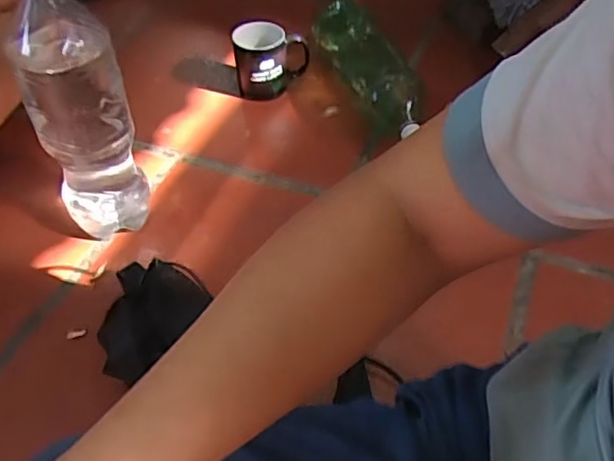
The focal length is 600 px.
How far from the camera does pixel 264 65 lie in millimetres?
900

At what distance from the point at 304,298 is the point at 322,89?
0.729 meters

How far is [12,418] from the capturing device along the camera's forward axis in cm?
61.0

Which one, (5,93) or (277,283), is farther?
(5,93)

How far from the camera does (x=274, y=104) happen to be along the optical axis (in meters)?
0.956

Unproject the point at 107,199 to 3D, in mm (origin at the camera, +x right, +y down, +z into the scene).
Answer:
(-256, -40, 784)

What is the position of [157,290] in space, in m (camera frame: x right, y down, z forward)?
(-0.158, 0.064, 0.644)

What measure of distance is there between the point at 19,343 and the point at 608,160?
0.654 m

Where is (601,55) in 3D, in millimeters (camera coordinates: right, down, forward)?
(106, -63, 214)

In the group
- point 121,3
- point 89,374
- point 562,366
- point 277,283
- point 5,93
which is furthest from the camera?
point 121,3

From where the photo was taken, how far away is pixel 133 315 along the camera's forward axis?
636 millimetres

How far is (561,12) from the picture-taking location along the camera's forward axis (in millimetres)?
740

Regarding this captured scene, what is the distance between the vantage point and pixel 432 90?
36.23 inches

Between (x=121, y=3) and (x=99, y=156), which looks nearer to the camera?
(x=99, y=156)

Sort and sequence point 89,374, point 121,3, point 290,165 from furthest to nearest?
point 121,3 > point 290,165 > point 89,374

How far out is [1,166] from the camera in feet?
2.765

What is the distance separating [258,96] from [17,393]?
0.547 meters

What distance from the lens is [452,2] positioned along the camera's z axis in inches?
41.36

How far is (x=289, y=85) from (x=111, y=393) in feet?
1.822

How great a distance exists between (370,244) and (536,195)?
7.6 centimetres

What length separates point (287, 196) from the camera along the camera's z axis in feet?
2.686

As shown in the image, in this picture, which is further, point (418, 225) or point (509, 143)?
point (418, 225)

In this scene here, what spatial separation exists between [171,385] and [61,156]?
0.485 m
